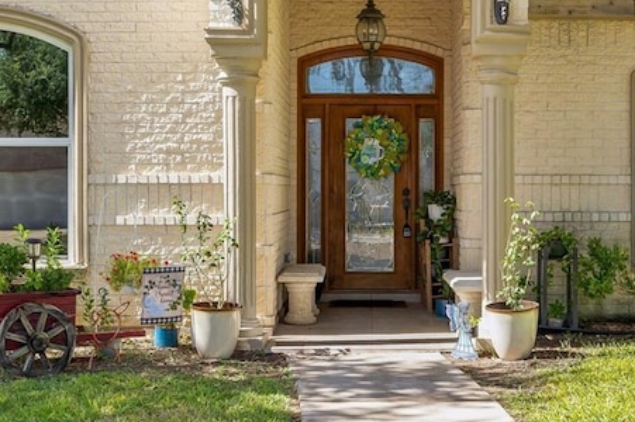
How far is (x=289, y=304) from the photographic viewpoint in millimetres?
8747

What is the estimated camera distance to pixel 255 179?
7532 mm

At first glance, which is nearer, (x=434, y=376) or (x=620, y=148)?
(x=434, y=376)

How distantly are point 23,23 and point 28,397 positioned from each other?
4170 millimetres

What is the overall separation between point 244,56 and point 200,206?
5.93ft

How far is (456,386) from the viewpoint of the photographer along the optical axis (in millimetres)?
6122

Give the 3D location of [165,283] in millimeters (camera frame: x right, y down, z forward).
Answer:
(-1386, 662, 7472)

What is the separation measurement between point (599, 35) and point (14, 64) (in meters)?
6.19

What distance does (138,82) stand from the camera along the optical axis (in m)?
8.24

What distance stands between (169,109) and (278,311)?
7.97ft

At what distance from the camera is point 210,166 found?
828 centimetres

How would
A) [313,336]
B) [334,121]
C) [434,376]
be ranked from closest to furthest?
1. [434,376]
2. [313,336]
3. [334,121]

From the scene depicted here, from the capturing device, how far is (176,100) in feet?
27.0

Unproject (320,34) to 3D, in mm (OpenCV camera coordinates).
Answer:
(35, -2146, 9715)

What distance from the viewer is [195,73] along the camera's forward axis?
8.22 meters

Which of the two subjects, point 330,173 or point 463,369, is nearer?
point 463,369

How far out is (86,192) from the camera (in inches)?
326

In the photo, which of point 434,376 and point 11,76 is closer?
point 434,376

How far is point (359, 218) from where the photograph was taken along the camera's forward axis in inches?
405

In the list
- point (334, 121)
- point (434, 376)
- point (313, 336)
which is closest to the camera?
point (434, 376)

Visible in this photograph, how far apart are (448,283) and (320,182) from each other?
98.9 inches

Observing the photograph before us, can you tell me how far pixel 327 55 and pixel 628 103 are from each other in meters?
3.64

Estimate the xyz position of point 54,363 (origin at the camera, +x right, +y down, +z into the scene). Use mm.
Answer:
(-2155, 1252, 6781)
